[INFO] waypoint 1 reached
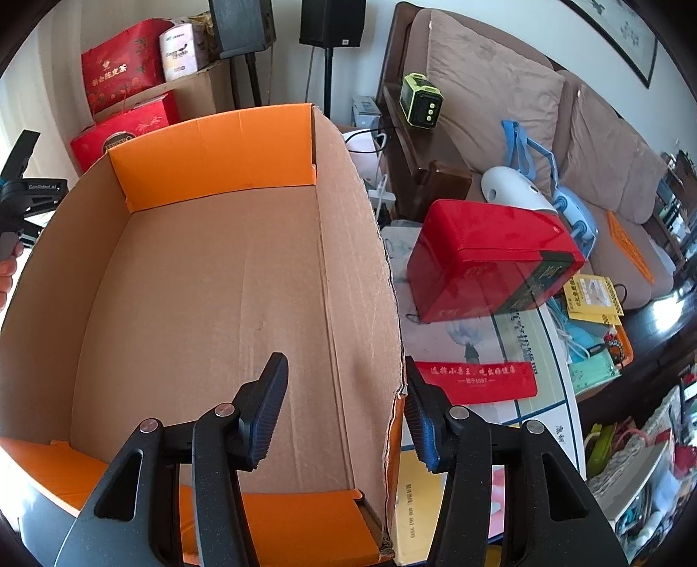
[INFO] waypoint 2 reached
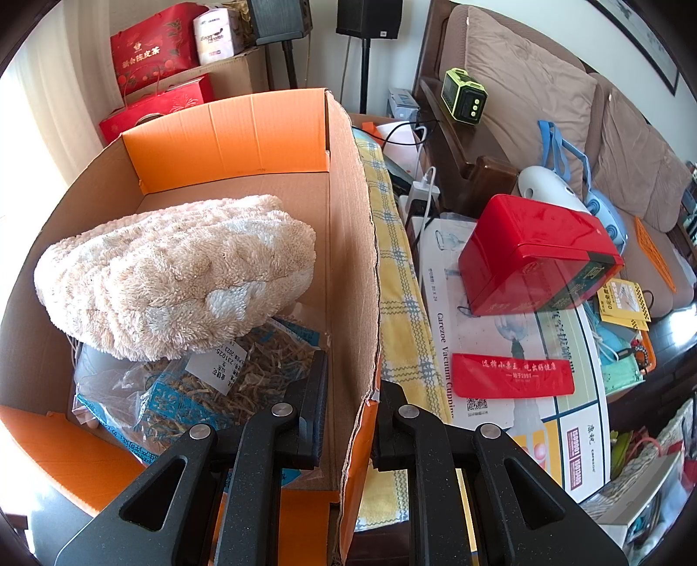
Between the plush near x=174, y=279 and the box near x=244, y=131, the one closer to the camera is the plush.
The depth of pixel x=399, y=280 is 7.7 inches.
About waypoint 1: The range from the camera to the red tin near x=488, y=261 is 8.0 inches.
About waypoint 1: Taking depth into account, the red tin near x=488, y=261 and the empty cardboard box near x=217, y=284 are 8.9 inches apart.
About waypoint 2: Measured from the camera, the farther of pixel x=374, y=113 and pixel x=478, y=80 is pixel x=374, y=113.
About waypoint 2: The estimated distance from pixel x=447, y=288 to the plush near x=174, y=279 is 11.0 inches.
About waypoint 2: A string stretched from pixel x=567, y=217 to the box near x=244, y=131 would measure 13.7 inches.
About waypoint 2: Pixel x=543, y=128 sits 20.0 inches from the camera.
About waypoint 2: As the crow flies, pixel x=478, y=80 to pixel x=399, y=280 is 28.4 inches.
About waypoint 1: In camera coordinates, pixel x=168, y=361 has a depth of 6.4 inches.
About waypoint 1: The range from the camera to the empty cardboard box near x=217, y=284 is 7.9 inches.
